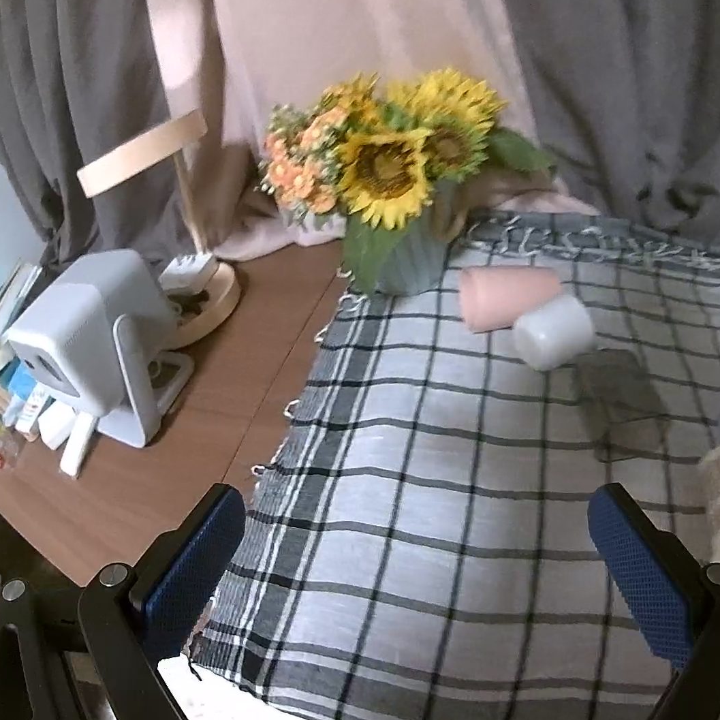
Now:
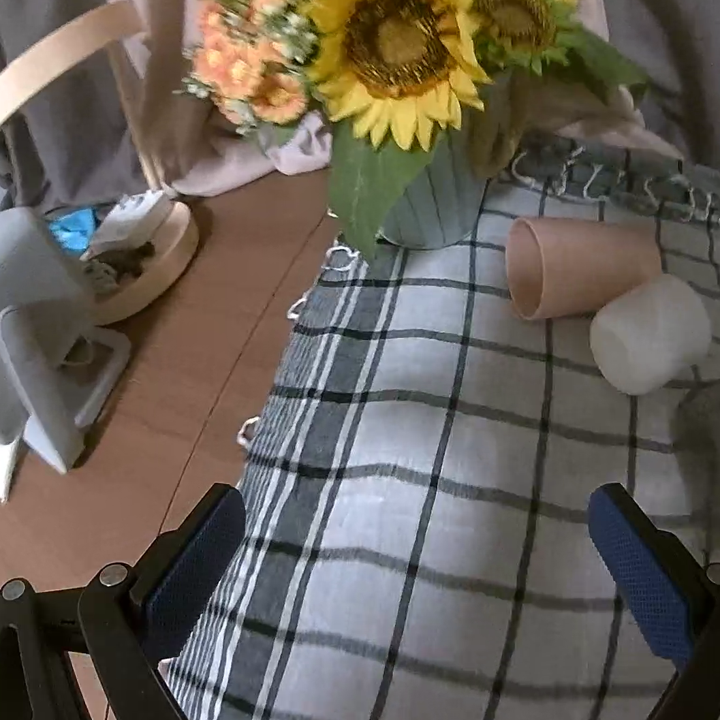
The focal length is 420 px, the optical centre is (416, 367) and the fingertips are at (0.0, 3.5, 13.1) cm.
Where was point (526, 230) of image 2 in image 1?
[468, 275]
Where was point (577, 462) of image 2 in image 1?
[507, 412]
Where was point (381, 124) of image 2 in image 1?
[377, 214]
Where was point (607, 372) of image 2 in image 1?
[526, 358]
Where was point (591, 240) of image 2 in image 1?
[515, 278]
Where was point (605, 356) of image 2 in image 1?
[523, 348]
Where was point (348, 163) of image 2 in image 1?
[357, 237]
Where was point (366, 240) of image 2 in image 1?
[369, 287]
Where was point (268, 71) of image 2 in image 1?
[315, 183]
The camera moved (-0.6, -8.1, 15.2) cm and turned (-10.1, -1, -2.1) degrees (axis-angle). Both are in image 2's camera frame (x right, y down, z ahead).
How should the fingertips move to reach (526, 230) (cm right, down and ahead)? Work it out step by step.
Same point in image 1: (468, 275)
Lens distortion: too large to triangulate
Depth by eye ≈ 28.5 cm
Right of the camera ≈ 8.0 cm
Down from the camera ≈ -9.9 cm
Offset = (right, down, depth) - fingertips = (8.0, -9.9, 28.5) - (0.0, 3.5, 13.1) = (8.0, -13.4, 15.4) cm
Would the fingertips close on that exact spot? no
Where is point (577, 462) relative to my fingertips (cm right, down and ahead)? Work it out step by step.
Same point in image 1: (507, 412)
Lens distortion: small
With the camera's turn undone = (507, 412) rotated by (10.1, 1, 2.1) degrees = (514, 341)
Parallax in y = 341 - 462 = -121 px
Pixels from centre = 341 - 367 = -26 px
Depth = (focal length * move down - pixels from centre * move ahead) / parallax = (420 * (-8.1) - (-26) * 15.2) / (-121) = (-3402 - (-395.2)) / (-121) = -3006.8 / (-121) = 24.8 cm
Right of the camera ≈ 10.3 cm
Down from the camera ≈ 6.0 cm
Offset = (right, down, depth) - fingertips = (10.3, 6.0, 24.8) - (0.0, 3.5, 13.1) = (10.3, 2.5, 11.7) cm
Would the fingertips close on that exact spot? no
